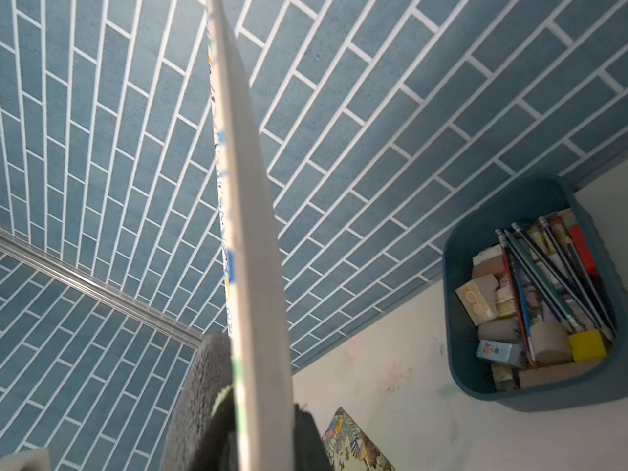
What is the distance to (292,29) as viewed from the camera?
0.401 metres

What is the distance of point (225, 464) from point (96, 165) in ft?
2.149

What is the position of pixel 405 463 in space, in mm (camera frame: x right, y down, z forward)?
(121, 290, 466)

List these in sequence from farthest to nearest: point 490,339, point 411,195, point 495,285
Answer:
point 411,195, point 495,285, point 490,339

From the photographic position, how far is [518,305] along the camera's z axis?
0.414m

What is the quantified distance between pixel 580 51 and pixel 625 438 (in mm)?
351

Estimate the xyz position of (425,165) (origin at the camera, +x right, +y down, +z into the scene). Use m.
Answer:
(0.157, -0.093, 0.499)

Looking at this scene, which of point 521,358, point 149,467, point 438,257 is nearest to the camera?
point 521,358

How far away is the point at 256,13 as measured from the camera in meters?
0.393

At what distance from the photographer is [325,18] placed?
39.1 centimetres

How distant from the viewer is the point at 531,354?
0.367 metres

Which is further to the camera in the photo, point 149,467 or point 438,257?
point 149,467

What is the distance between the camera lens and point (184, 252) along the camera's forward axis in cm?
68.8

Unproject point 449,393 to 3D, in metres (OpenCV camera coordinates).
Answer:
(0.178, 0.198, 0.467)

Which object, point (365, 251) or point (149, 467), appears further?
point (149, 467)

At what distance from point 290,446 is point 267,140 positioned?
47.1cm

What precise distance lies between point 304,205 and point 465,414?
1.158ft

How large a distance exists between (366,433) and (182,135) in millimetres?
543

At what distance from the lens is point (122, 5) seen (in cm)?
39.9

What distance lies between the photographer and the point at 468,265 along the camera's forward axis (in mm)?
512

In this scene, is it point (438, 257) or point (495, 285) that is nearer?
point (495, 285)

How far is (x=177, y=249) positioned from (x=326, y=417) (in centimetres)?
44.7

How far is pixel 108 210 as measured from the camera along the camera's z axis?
0.633 meters
